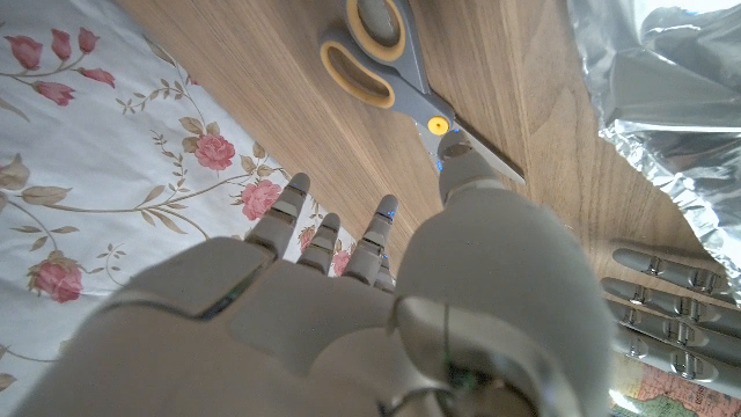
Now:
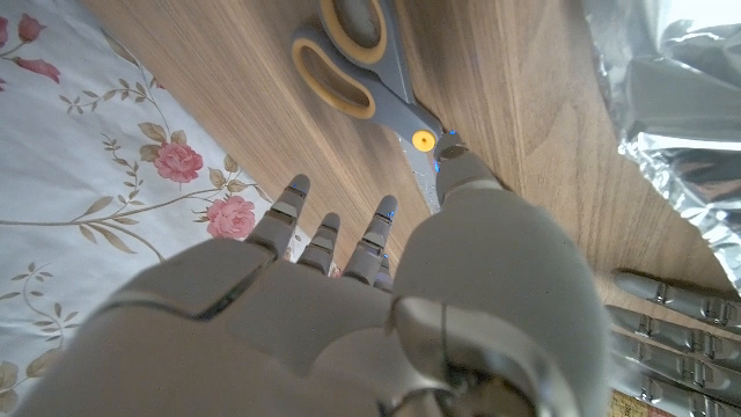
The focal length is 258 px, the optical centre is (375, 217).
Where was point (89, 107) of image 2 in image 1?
[139, 107]
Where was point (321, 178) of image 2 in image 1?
[342, 161]
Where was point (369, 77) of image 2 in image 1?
[390, 72]
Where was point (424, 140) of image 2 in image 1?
[438, 125]
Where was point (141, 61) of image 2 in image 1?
[178, 62]
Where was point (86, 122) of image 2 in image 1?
[138, 120]
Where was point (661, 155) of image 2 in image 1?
[635, 136]
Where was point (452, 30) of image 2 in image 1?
[462, 29]
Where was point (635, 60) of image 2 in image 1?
[618, 54]
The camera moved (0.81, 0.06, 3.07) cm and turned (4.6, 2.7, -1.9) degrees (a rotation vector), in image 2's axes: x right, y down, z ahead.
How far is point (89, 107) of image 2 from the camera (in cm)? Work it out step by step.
Match in image 1: (139, 107)
Lens distortion: small, but non-square pixels can throw off triangulation
Depth: about 25.9 cm
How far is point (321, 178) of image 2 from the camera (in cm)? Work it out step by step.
Match in image 1: (342, 161)
Lens distortion: small
With the camera's turn undone = (342, 161) rotated by (-4.6, -2.7, 1.9) degrees = (332, 181)
Disparity in x = 332 - 321 = 11 px
Pixels from centre = 332 - 375 = -43 px
Depth = (focal length * move right - pixels from centre * move ahead) / disparity = (258 * 0.81 - (-43) * 3.07) / 11 = (208.98 - (-132.01)) / 11 = 340.99 / 11 = 31.0 cm
